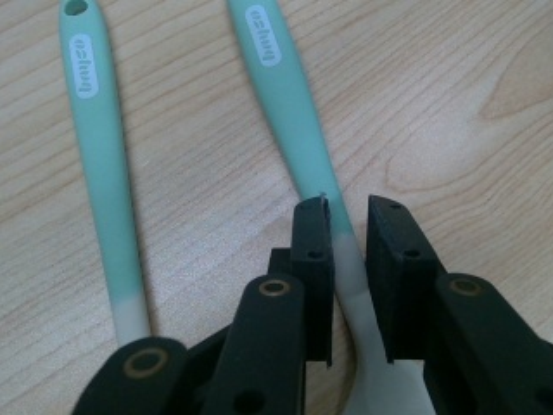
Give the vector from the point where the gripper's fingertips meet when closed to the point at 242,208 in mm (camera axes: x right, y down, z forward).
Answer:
(-30, -6, 7)

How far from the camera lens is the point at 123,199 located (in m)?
0.115

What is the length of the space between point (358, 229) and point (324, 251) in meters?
0.025

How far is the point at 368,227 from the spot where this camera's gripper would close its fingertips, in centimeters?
2.1

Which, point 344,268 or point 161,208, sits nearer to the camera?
point 344,268

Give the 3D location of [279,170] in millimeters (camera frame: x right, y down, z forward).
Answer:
(1, -12, 120)

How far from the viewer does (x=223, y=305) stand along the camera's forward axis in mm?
111

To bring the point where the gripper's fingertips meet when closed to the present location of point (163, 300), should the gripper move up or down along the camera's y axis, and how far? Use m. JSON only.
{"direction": "down", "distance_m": 0.021}

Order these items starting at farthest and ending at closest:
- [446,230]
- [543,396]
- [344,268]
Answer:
[446,230] → [344,268] → [543,396]

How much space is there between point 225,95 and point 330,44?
0.137ft

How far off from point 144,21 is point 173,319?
0.103 metres

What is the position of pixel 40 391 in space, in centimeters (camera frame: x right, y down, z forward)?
(-6.5, 5.1, 10.8)

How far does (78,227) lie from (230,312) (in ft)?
0.176

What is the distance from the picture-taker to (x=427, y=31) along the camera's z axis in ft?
0.427

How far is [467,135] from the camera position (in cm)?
12.0

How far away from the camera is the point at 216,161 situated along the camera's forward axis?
0.122 meters

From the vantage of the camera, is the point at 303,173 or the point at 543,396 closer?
the point at 543,396

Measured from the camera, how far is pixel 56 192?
0.122 metres

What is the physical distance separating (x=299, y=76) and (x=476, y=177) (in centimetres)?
6.6

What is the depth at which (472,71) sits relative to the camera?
0.126m

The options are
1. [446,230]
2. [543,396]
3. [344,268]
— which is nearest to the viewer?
[543,396]

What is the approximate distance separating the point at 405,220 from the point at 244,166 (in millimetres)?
58

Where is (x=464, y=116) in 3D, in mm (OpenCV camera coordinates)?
(64, -31, 122)

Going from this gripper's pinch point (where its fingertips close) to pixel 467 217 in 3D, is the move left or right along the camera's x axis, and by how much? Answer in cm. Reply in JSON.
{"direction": "right", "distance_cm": 4.1}

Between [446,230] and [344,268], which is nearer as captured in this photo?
[344,268]

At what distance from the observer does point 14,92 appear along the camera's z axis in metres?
0.131

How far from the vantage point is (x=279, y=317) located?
0.208 feet
